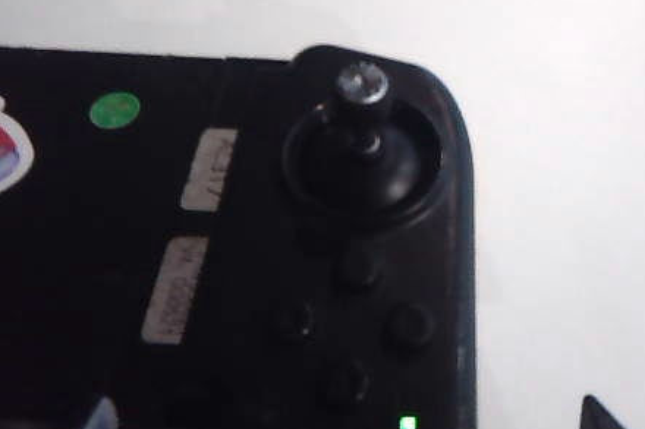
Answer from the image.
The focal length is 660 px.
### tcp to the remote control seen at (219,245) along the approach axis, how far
2.1 centimeters

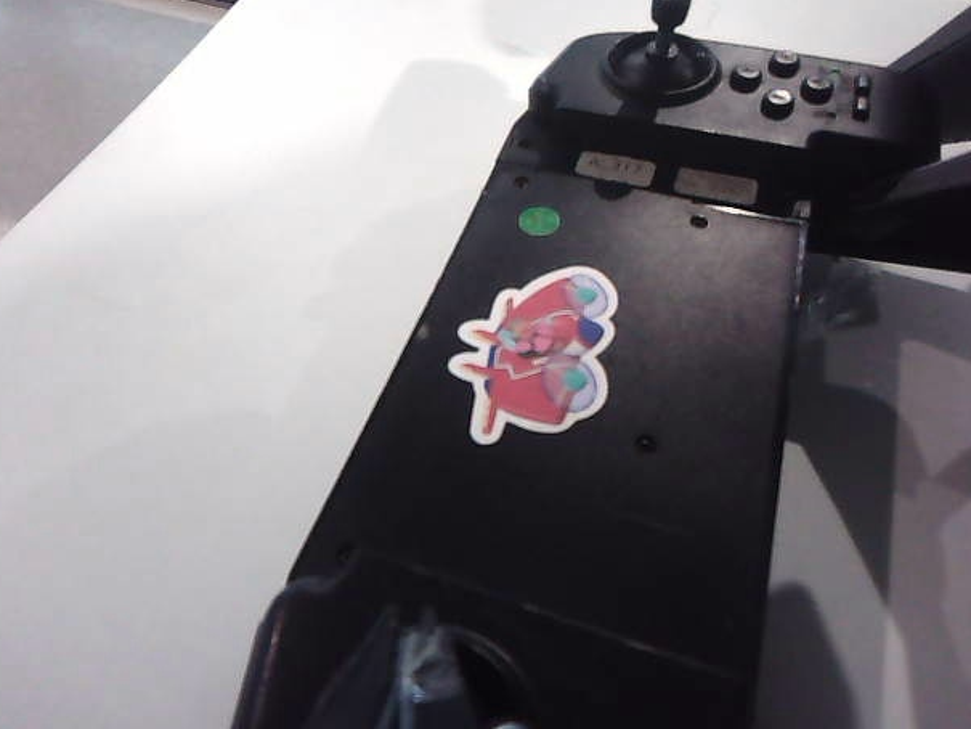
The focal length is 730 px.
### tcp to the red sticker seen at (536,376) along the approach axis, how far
6.4 centimeters

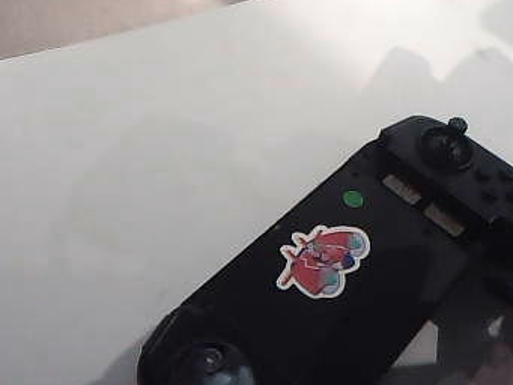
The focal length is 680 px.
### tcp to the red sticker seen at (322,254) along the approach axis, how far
17.4 centimeters

